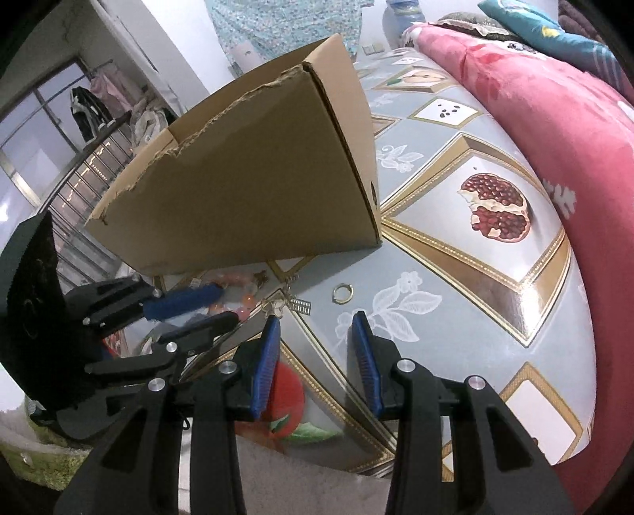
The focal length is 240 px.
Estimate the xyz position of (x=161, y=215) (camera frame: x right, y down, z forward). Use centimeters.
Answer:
(-10.9, -3.3, 14.6)

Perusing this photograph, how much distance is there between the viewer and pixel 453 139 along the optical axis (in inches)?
6.87

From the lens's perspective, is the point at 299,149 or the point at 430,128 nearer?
the point at 299,149

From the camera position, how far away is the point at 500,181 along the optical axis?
132 mm

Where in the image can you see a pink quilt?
(555, 119)

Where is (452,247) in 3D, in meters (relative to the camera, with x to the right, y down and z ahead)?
(0.082, -0.009, 0.128)

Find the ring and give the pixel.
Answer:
(342,293)

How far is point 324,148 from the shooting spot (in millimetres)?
96

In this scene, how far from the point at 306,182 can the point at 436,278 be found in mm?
86

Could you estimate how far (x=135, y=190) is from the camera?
4.88 inches

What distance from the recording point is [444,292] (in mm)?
117

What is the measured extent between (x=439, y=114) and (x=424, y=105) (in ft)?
0.114

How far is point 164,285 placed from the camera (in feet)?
0.768

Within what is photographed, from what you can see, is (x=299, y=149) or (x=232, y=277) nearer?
(x=299, y=149)

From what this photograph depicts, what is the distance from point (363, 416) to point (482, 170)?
0.184 meters

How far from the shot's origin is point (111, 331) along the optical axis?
12.3 centimetres

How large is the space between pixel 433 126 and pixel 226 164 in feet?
0.673

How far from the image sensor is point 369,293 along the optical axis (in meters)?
0.137

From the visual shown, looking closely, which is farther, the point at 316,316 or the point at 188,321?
the point at 188,321

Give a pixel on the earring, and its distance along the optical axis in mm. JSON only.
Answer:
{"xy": [299, 305], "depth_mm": 152}
